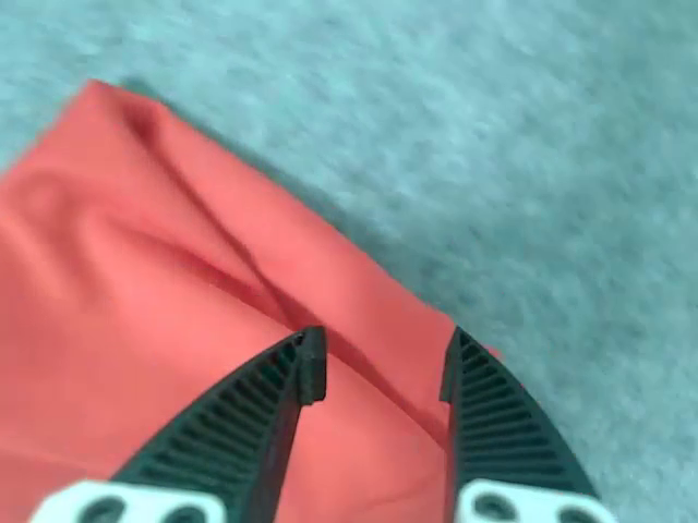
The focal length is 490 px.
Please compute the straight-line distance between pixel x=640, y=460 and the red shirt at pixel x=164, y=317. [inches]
roughly 7.5 inches
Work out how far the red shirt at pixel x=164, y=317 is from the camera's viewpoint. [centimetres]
roughly 15.5 centimetres
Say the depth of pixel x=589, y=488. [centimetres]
roughly 7.7 centimetres
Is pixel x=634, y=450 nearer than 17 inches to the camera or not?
yep
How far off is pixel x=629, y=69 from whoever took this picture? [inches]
roughly 6.4 inches
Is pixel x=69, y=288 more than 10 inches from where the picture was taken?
nope
